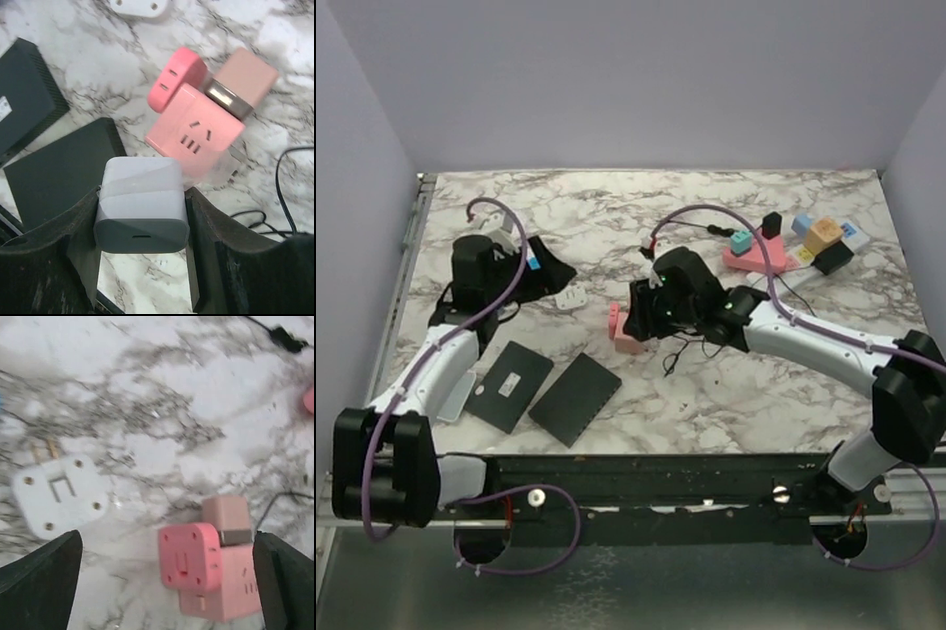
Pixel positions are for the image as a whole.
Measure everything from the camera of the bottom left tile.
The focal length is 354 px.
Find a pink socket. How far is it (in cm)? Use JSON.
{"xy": [209, 568], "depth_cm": 27.6}
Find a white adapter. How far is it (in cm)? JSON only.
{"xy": [61, 491], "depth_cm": 26.5}
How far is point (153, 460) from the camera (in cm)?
33.6
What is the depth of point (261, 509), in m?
0.413
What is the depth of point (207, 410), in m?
0.386
